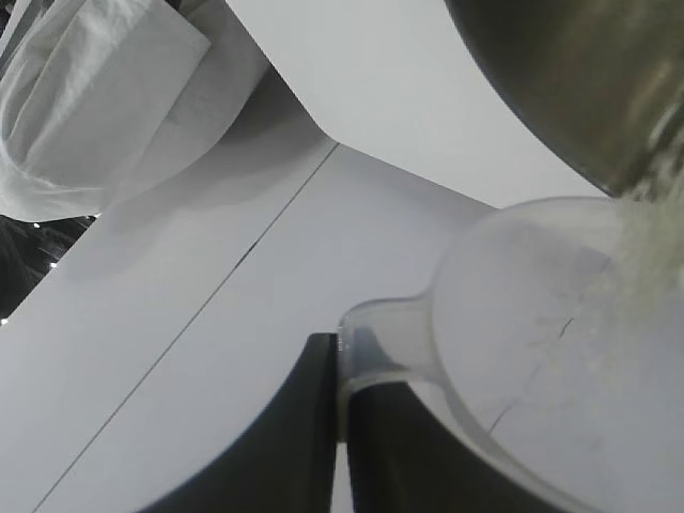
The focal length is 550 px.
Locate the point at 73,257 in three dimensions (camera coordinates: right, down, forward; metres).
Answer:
(-0.459, 0.024, 0.926)

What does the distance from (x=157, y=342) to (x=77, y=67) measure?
37.0 centimetres

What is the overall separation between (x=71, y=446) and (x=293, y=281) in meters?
0.352

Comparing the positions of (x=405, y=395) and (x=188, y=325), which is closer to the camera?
(x=405, y=395)

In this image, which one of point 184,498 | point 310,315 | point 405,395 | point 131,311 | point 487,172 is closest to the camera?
point 184,498

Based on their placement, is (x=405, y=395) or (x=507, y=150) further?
(x=507, y=150)

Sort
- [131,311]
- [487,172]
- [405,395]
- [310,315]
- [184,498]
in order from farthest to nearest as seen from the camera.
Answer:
[131,311], [310,315], [487,172], [405,395], [184,498]

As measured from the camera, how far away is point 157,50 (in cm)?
74.3

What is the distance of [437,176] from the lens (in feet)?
1.813

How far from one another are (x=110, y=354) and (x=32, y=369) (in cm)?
14.1

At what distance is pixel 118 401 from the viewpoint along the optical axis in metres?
0.728

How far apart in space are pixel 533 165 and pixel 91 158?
0.601 metres

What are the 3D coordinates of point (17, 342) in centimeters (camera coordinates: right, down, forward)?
(-51.3, 15.5, 86.3)

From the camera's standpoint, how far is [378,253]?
27.10 inches

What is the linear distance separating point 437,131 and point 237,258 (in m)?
0.408

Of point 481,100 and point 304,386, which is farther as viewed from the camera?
point 481,100

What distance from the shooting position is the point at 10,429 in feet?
2.532

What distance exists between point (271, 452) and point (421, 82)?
389 millimetres

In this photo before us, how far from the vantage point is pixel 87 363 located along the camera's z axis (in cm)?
78.1

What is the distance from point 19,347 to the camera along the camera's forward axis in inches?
33.63

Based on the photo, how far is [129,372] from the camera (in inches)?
29.31

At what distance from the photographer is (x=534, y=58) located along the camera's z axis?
179mm

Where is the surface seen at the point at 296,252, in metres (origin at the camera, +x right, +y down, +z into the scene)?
(-0.071, 0.014, 0.750)
